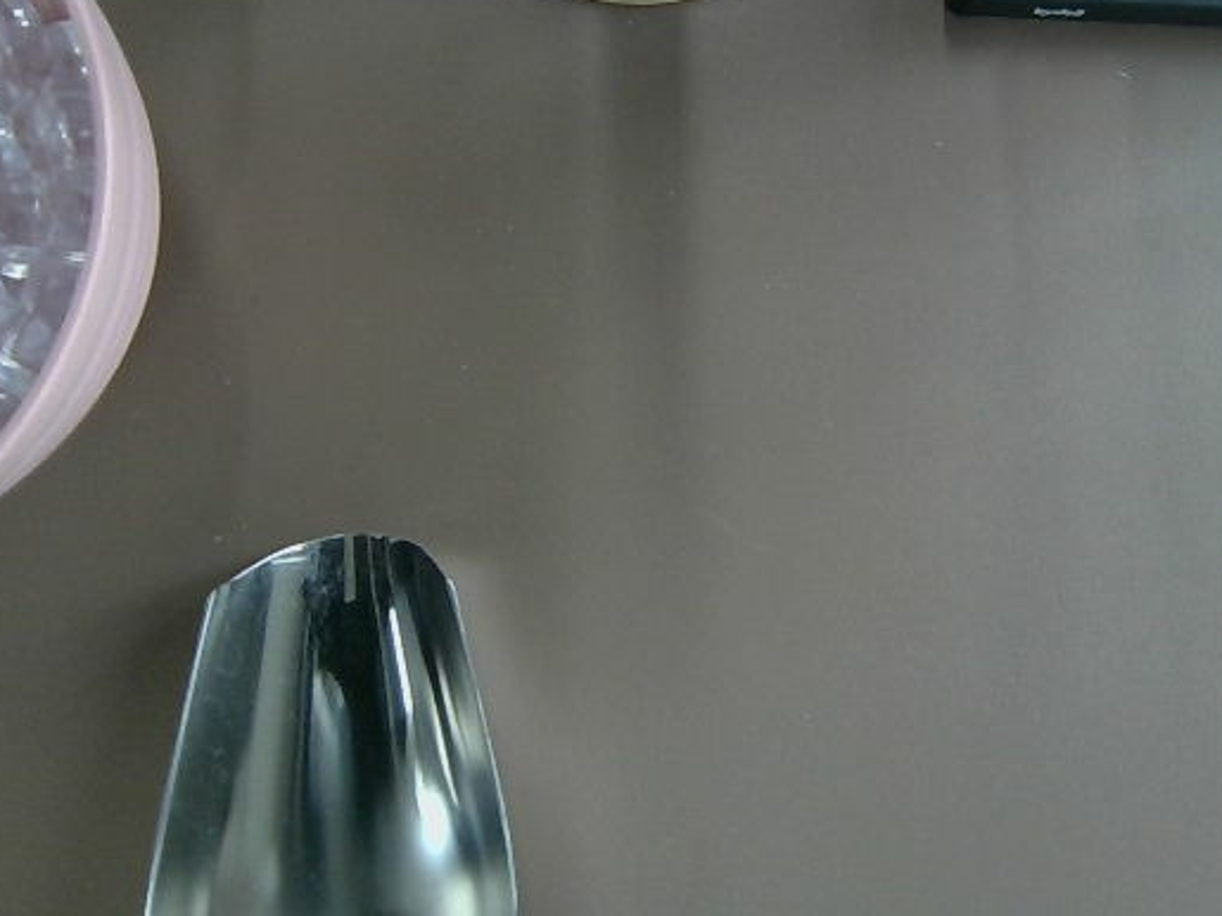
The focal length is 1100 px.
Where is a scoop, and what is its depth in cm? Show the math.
Pixel: (335, 791)
Endpoints: (181, 724), (485, 724)
Size in pixels = 485 − 181 = 304 px
True size ≈ 8.3 cm
Distance from the camera = focal length × true size ÷ size in pixels = 1100 × 8.3 ÷ 304 = 30.0 cm
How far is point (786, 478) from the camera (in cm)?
33.4
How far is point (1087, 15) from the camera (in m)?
0.342
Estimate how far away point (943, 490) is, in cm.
33.4
